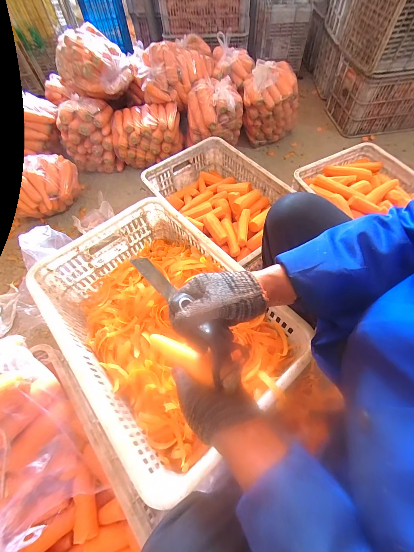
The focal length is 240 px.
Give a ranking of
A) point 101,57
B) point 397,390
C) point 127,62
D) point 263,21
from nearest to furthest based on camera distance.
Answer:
point 397,390
point 101,57
point 127,62
point 263,21

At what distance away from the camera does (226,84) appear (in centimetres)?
108.2

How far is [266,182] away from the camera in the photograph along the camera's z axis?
2.697 ft

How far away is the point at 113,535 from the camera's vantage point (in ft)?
1.489

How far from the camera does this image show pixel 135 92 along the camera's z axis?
1.302 m

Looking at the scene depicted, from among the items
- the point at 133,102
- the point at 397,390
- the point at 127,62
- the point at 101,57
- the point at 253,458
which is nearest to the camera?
the point at 397,390

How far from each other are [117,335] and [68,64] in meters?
1.323

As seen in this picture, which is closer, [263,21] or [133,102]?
[133,102]

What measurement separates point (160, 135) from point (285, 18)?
1.381 meters

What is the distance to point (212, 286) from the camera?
300 mm

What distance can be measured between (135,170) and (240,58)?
2.566 feet

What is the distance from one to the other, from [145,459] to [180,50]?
5.306 feet

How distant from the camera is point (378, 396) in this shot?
23.2 cm

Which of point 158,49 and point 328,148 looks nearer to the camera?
point 158,49

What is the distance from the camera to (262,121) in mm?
1164

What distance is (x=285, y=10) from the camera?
1.612m

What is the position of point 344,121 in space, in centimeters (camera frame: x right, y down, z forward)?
(77.4, -86.6, 134.7)

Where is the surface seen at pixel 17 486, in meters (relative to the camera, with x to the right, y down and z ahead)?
(-0.328, 0.363, 0.415)

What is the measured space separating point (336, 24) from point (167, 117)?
1.218 metres

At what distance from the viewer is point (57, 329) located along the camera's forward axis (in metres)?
0.551

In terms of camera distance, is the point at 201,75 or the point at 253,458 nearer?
the point at 253,458

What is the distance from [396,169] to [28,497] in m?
1.255

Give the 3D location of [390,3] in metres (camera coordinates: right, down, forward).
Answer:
(0.671, -0.996, 0.878)
